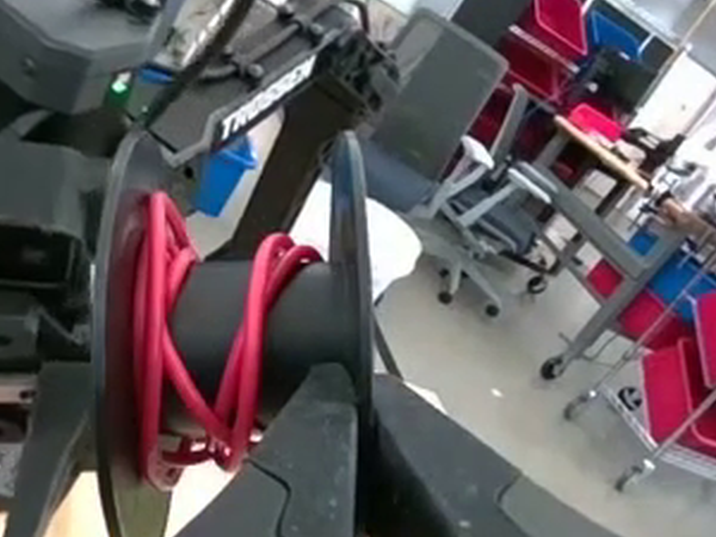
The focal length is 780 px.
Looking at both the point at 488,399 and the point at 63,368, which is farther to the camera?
the point at 488,399

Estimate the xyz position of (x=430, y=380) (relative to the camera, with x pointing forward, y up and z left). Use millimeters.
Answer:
(3053, -438, -275)

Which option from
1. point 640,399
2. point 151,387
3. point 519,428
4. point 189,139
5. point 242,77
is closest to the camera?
point 151,387

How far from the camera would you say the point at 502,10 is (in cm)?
474.7

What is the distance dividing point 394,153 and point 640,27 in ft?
9.79

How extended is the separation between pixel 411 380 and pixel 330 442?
2.92m

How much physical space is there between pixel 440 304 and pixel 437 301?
0.03m

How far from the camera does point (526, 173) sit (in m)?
3.86

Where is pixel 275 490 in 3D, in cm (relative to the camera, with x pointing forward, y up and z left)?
(6.9, -2.0, 0.8)

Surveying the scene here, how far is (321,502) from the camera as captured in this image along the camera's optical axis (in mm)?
67

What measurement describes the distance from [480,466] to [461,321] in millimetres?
3747

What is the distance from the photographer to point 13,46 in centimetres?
26.9

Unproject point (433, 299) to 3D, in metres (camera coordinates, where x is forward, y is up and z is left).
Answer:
(3.776, -0.150, -0.351)

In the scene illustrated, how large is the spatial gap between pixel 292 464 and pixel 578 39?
17.591 ft

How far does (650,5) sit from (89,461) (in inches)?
236.99

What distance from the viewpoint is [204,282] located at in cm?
12.4

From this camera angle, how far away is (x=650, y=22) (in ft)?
17.86

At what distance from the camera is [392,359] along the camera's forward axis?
9.767 ft

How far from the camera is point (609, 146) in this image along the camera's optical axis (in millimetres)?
4288

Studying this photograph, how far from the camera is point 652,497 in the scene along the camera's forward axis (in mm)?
3306

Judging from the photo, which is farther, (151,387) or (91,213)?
(91,213)

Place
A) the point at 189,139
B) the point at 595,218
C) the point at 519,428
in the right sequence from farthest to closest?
the point at 595,218, the point at 519,428, the point at 189,139

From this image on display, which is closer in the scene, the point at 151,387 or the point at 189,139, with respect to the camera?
the point at 151,387
